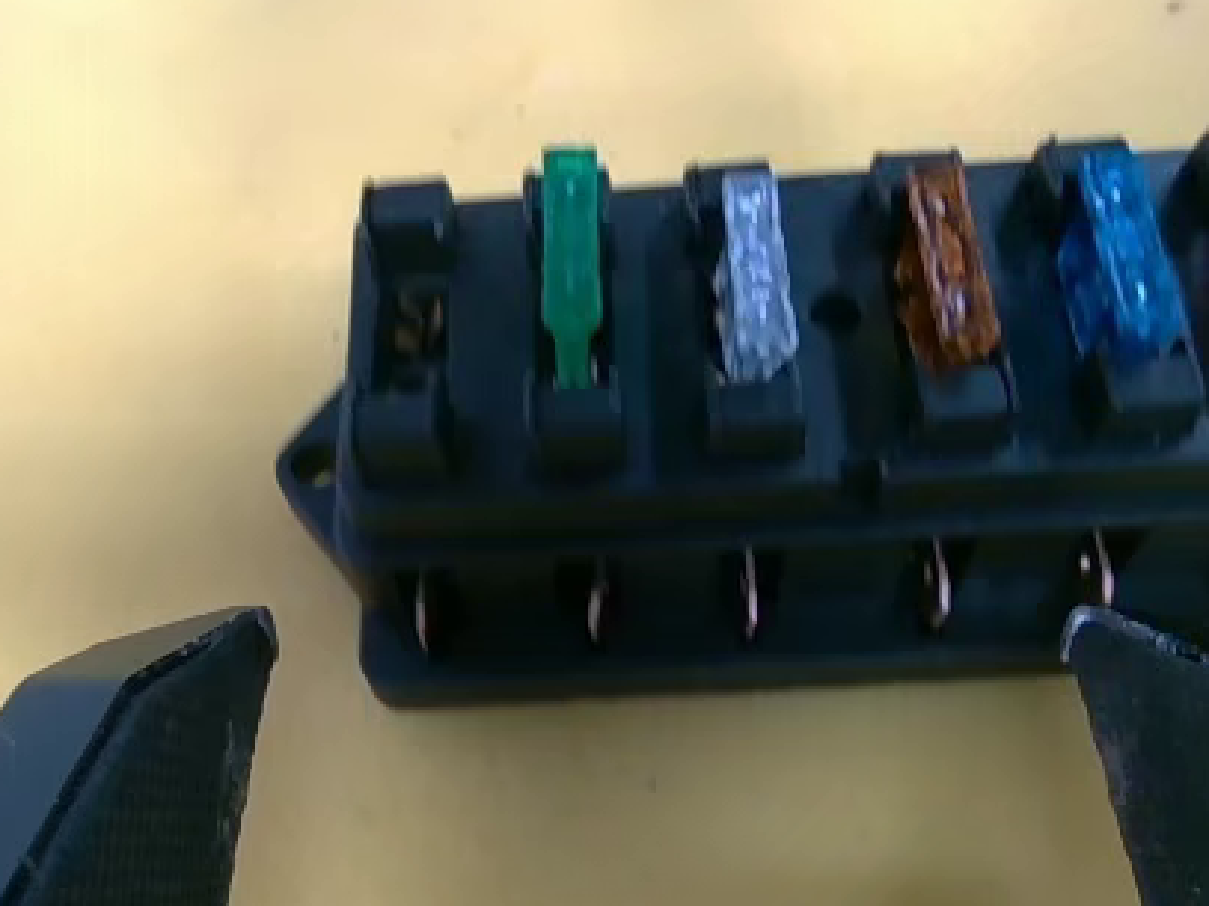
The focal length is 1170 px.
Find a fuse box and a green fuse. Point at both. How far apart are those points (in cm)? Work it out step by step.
Fuse box: at (744, 423), depth: about 9.8 cm
Green fuse: at (571, 170), depth: about 10.6 cm
Gap across the image: about 2.8 cm
Depth gap = 10.6 - 9.8 = 0.8 cm
Distance = sqrt(gap across the image^2 + depth gap^2) = sqrt(2.8^2 + 0.8^2) = 2.9 cm
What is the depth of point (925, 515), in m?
0.103
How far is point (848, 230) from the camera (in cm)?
11.2
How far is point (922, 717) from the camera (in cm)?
11.5
